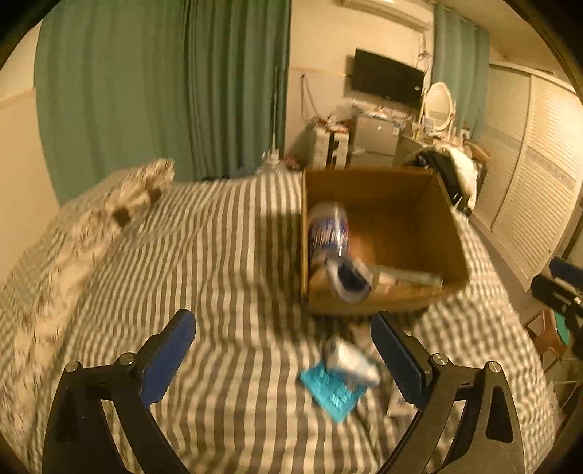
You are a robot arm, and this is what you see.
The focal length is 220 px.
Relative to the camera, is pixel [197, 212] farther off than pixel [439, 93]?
No.
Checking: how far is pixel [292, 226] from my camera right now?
Close to 0.357 metres.
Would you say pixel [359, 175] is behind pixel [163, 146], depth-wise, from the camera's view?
No.
